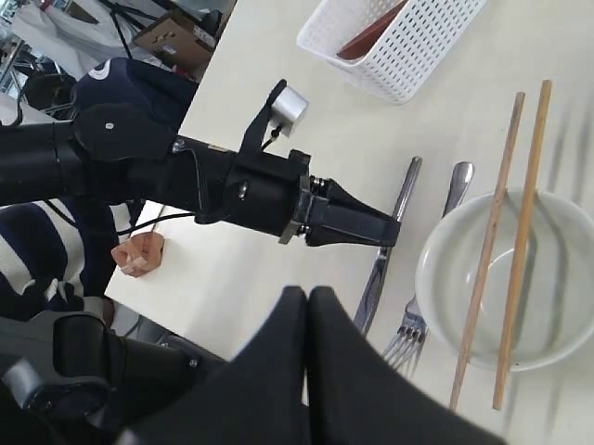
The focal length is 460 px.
Say whether the point at x=22, y=349 is located less than 23 centimetres from the camera that shot this.
a) No
b) Yes
Answer: a
Which has the larger depth value, the point at x=389, y=198 or the point at x=261, y=258?
a) the point at x=261, y=258
b) the point at x=389, y=198
Answer: a
In this picture, how far from the camera is the point at x=17, y=190?
a) 19 centimetres
b) 34 centimetres
Answer: b
Depth to the point at x=566, y=109, please.
a) 61 centimetres
b) 39 centimetres
c) 25 centimetres
d) 95 centimetres
Answer: b
